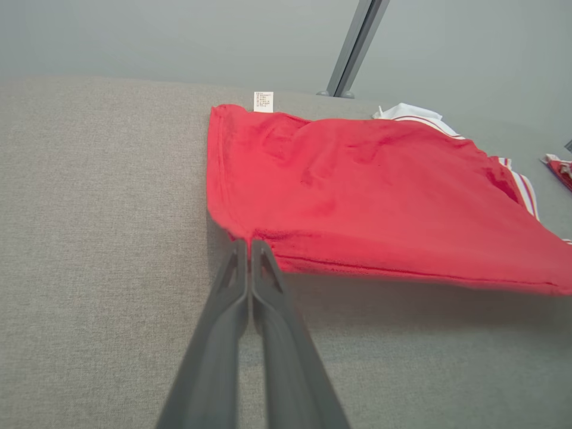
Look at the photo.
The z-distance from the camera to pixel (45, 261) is 20.8 cm.
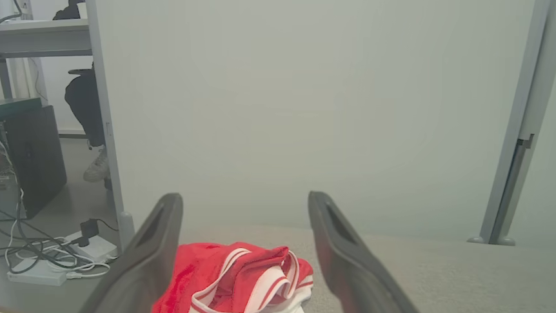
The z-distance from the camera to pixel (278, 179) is 83.4 cm.
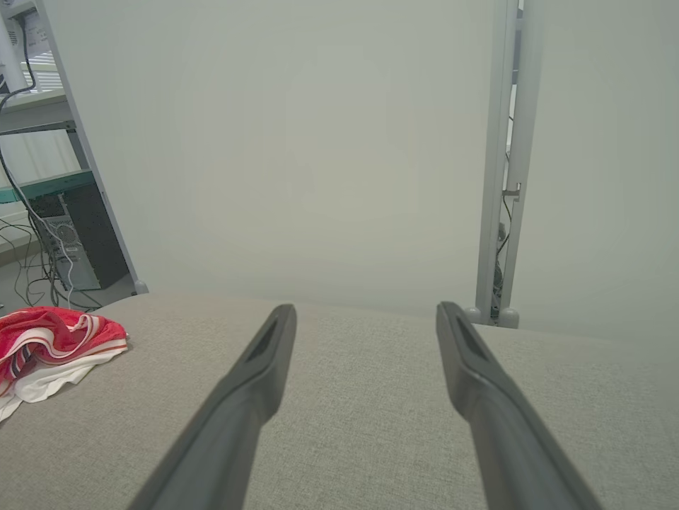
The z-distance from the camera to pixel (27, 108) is 104.5 cm.
